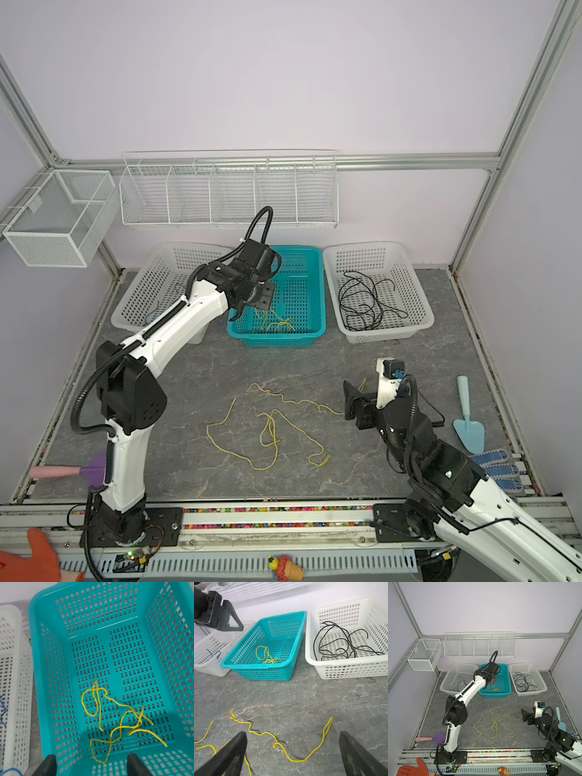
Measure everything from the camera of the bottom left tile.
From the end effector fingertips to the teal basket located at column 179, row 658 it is 22.0 centimetres.
